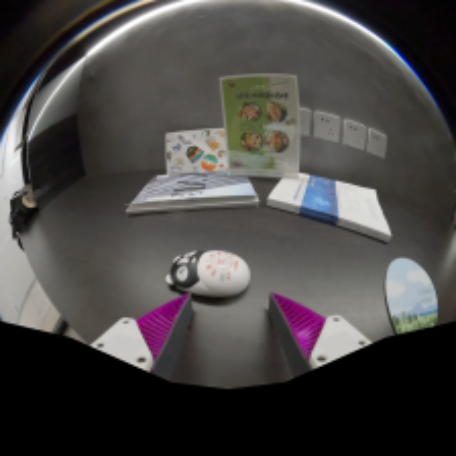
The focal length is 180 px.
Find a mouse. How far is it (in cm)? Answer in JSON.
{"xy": [204, 273], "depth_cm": 19.7}
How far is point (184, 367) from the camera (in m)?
0.13
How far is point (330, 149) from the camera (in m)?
0.46
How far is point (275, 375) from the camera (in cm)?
11.9
